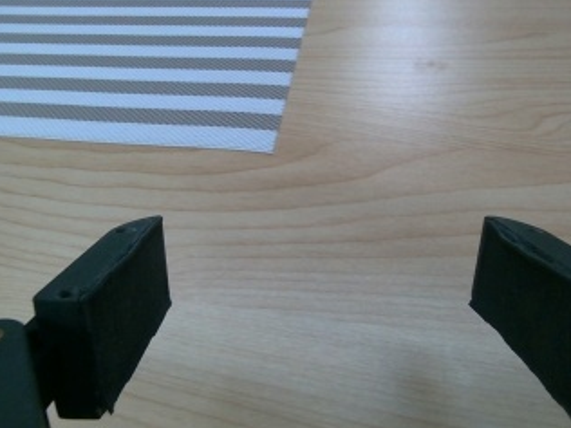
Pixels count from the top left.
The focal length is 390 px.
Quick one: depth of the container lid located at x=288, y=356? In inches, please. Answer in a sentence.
I can't spot any container lid.

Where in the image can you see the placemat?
x=105, y=69

